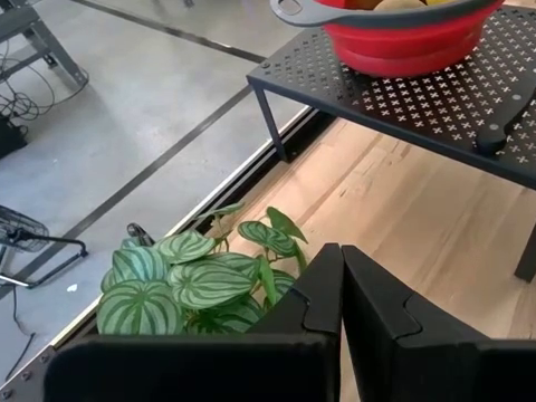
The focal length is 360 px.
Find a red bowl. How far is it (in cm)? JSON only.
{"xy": [408, 51], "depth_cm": 29.0}
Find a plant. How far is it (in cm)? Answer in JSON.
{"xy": [182, 285], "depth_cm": 24.4}
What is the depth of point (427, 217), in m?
0.396
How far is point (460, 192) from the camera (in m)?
0.406
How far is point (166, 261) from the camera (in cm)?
26.7
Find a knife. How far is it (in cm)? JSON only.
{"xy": [493, 134], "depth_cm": 25.6}
